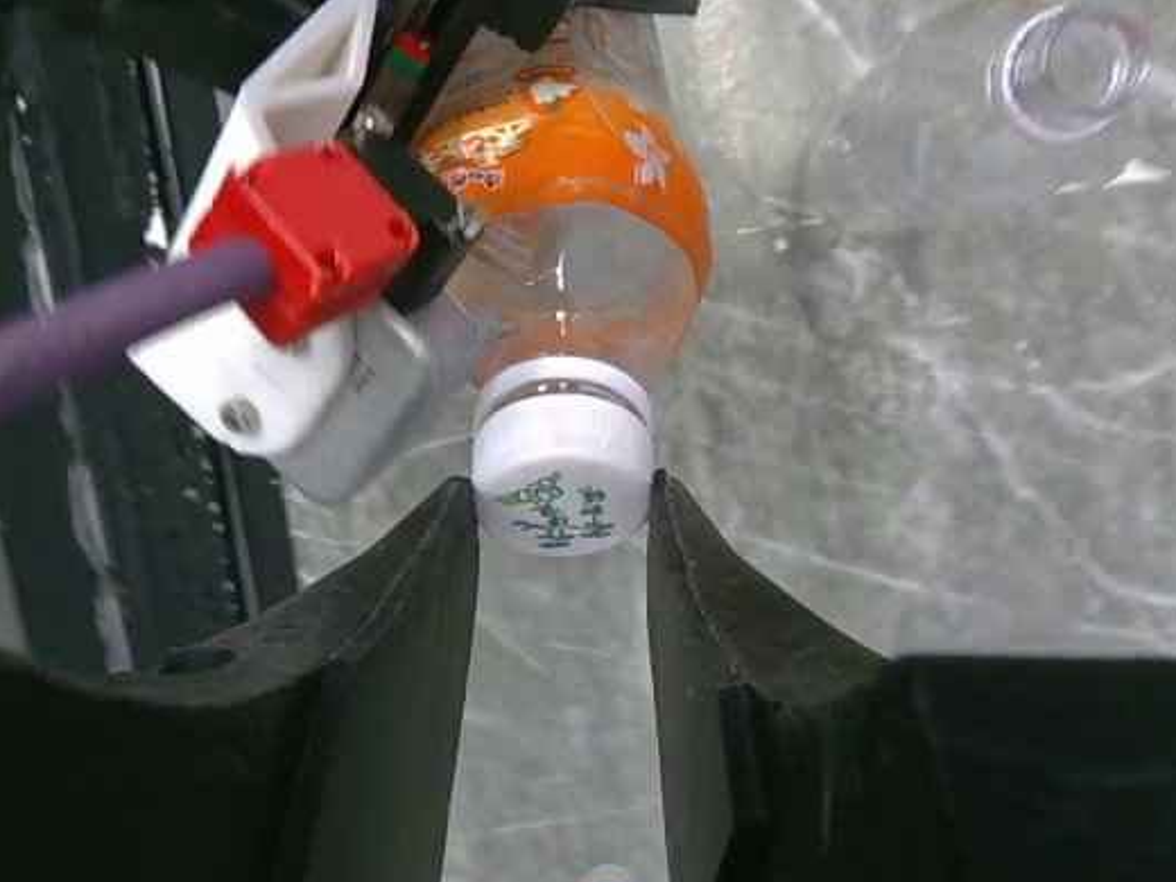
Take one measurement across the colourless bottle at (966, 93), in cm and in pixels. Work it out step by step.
True span ≈ 6.0 cm
Opposite edges: (941, 12), (1004, 211)
Apparent span = √((1004 − 941)² + (211 − 12)²) = 209 px
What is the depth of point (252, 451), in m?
0.14
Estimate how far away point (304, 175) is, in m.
0.11
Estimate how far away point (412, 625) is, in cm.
9.4
